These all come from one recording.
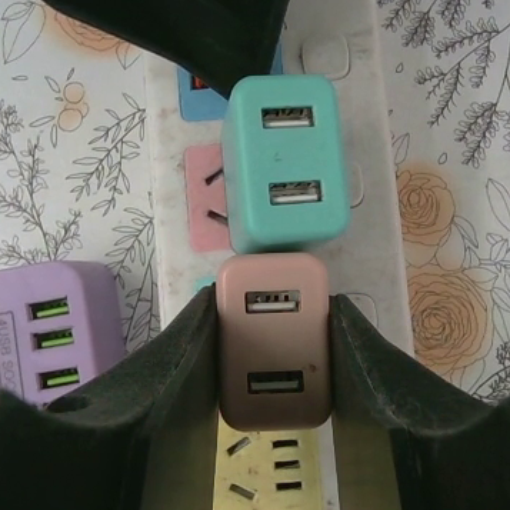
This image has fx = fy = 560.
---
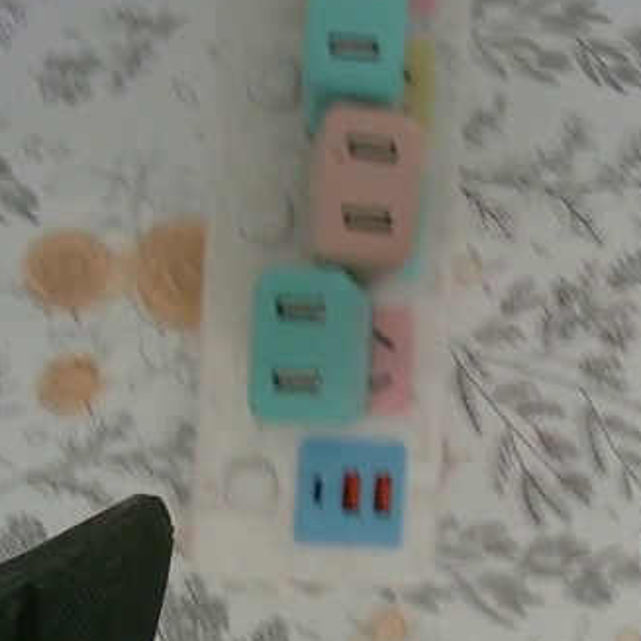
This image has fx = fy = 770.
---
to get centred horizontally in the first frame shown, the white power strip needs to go left.
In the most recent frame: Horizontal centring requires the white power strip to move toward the right.
